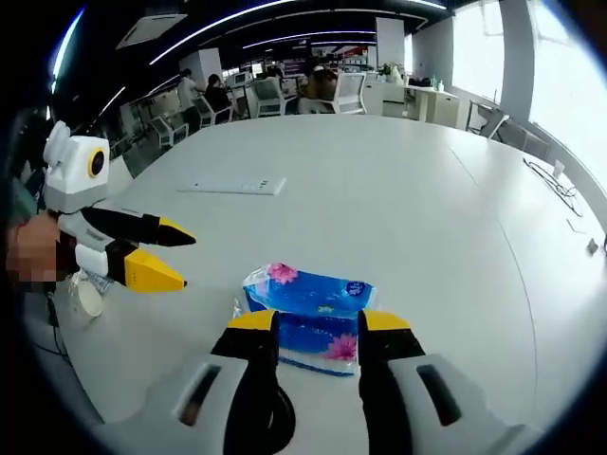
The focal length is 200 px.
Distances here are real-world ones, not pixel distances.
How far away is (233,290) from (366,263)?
17.7cm

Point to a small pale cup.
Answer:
(87, 296)

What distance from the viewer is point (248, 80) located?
8.957 feet

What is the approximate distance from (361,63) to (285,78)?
3246 mm

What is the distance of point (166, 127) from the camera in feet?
7.17

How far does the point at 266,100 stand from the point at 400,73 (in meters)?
1.99

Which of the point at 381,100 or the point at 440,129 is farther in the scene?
the point at 381,100

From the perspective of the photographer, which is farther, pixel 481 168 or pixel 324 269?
pixel 481 168

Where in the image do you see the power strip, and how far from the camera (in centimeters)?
(232,187), 41.4 centimeters

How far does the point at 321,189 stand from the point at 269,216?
0.11 meters

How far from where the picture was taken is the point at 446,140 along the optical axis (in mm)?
554

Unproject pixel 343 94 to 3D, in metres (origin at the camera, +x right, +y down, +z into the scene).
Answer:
(0.336, -1.424, 1.907)

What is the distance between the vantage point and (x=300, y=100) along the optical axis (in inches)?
86.33

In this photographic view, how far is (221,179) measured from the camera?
0.45m

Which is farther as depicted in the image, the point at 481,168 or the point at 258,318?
the point at 481,168

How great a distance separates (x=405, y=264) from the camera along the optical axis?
0.24m

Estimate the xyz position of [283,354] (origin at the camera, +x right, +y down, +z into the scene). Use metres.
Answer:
(-0.031, 0.136, 0.171)

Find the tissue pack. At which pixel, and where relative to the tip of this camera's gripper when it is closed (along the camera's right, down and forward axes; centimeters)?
(309,308), offset (-1.5, 3.3, 6.2)

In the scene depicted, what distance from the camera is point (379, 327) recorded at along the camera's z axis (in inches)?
3.12

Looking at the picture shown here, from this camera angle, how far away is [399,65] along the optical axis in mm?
2268
